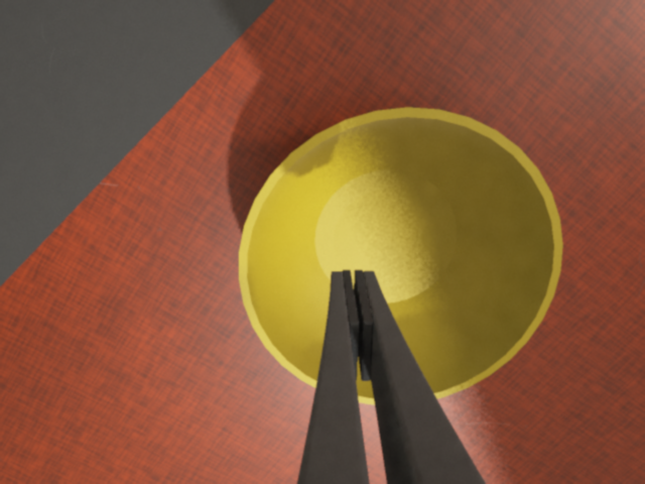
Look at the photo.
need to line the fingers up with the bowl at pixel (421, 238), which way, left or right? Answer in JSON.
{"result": "right"}
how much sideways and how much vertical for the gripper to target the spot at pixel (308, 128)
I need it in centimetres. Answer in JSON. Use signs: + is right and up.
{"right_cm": -1.3, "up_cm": 3.6}
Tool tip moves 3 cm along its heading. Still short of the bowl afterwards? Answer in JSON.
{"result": true}
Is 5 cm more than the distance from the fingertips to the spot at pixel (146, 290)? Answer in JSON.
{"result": false}
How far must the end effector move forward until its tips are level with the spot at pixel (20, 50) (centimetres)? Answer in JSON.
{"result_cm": 7.3}
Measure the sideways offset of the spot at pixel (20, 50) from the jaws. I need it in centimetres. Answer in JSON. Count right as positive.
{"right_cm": -12.2}
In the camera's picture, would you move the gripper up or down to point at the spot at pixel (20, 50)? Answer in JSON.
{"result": "up"}
